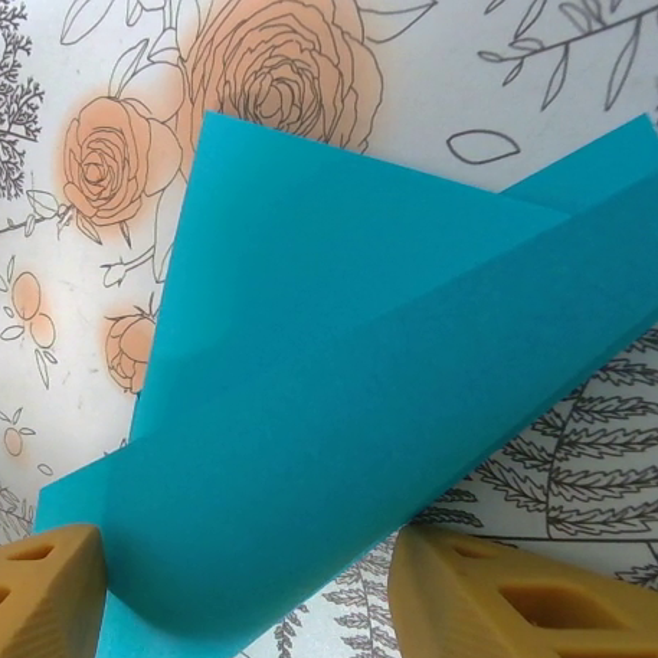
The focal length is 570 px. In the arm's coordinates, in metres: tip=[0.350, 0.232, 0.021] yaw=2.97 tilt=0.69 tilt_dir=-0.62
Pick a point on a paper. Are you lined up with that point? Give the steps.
Paper: at (364, 403)
Spot straight below the gripper: (254, 551)
Offset right in the picture ≈ 0.018 m
Offset up in the picture ≈ 0.029 m
Picture right, in the arm's axes = (cos(yaw), sin(yaw)) = (cos(2.97), sin(2.97)) = (-0.985, 0.171)
Picture up, in the arm's axes = (-sin(yaw), cos(yaw)) = (-0.171, -0.985)
Move = offset right × picture right + offset up × picture up = 0.018 × (-0.985, 0.171) + 0.029 × (-0.171, -0.985) = (-0.023, -0.025) m
New position = tip + move = (0.350, 0.232) + (-0.023, -0.025) = (0.327, 0.207) m
Length of the move = √((-0.023)² + (-0.025)²) = 0.034 m
Lined up (within 0.02 m)? 0.034 ≥ 0.02, so no
